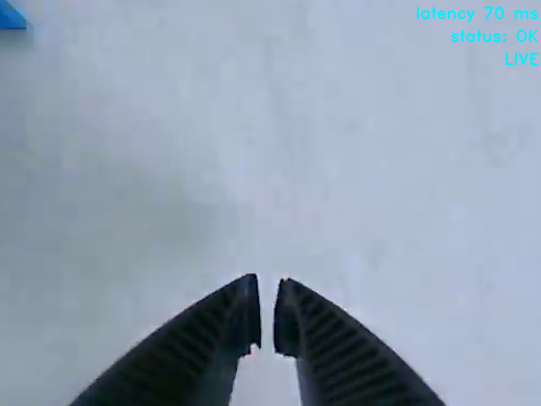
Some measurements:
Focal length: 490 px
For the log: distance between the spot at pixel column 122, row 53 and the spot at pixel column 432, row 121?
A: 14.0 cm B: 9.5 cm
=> B
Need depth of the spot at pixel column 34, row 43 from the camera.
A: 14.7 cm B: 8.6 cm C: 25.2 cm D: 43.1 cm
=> A
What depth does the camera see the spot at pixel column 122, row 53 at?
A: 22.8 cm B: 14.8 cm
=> B
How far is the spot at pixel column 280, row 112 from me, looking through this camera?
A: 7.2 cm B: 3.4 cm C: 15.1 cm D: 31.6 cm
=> C
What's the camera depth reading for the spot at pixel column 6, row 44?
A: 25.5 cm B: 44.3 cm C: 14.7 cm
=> C
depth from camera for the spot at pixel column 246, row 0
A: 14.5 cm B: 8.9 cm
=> A
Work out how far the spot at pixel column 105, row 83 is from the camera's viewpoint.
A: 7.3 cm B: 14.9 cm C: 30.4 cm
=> B
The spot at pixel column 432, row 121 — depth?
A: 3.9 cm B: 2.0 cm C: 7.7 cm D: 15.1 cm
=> D
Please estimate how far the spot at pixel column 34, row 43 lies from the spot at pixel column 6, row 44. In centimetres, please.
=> 0.8 cm
